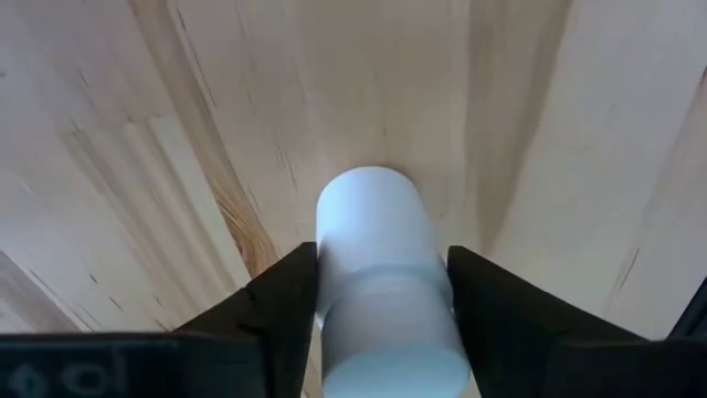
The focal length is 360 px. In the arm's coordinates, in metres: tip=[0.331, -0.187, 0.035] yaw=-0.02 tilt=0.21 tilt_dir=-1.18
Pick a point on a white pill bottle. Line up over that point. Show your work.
White pill bottle: pixel (376, 237)
Where the gripper would land: (389, 264)
Offset right in the picture: about -0.004 m
Offset up in the picture: about 0.013 m
Picture right, in the arm's axes = (cos(yaw), sin(yaw)) = (cos(-0.02), sin(-0.02)) = (1.000, -0.020)
Picture up, in the arm's axes = (-sin(yaw), cos(yaw)) = (0.020, 1.000)
Move = offset right * picture right + offset up * picture up = -0.004 * (1.000, -0.020) + 0.013 * (0.020, 1.000) = (-0.004, 0.013) m
Goal = tip + move = (0.331, -0.187) + (-0.004, 0.013) = (0.327, -0.174) m
Length of the move = sqrt((-0.004)^2 + 0.013^2) = 0.014 m
Lined up before moving (within 0.02 m)? 0.014 < 0.02, so yes
